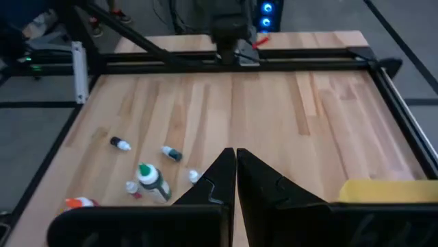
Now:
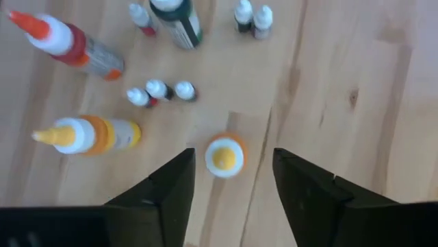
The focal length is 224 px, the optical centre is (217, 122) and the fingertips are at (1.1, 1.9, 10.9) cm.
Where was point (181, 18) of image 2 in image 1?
[157, 186]
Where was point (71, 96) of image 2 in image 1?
out of view
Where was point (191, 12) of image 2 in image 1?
[162, 182]
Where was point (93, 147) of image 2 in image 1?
out of view
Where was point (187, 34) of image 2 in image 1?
[161, 194]
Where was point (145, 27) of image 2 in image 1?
[135, 193]
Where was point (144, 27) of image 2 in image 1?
[134, 193]
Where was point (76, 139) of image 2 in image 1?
out of view
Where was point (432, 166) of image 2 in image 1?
out of view
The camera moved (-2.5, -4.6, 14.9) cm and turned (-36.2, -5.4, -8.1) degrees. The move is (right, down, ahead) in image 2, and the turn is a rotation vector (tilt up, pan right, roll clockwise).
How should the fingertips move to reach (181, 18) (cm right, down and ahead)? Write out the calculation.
Same point in image 1: (157, 186)
Lens distortion: small, but the shift is too small to rely on once the turn is undone
Depth ≈ 19.1 cm
Right of the camera = (x − centre x) × depth ÷ focal length = (181 − 217) × 19.1 ÷ 224 = -3.1 cm
Down from the camera = (y − centre y) × depth ÷ focal length = (18 − 122) × 19.1 ÷ 224 = -8.9 cm
From the fingertips = (right, down, depth) − fingertips = (-3.1, -8.9, 19.1) − (1.1, 1.9, 10.9) = (-4.2, -10.8, 8.2) cm
If I closed now, would that point be between the fingertips? no
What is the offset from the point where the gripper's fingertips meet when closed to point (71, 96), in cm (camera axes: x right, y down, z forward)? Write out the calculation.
Same point in image 1: out of view, so can't triangulate
Depth ≈ 27.0 cm
Right of the camera ≈ -17.8 cm
Down from the camera ≈ -3.1 cm
From the fingertips = (right, down, depth) − fingertips = (-17.8, -3.1, 27.0) − (1.1, 1.9, 10.9) = (-18.9, -5.0, 16.1) cm
If I closed now, would that point be between the fingertips? no
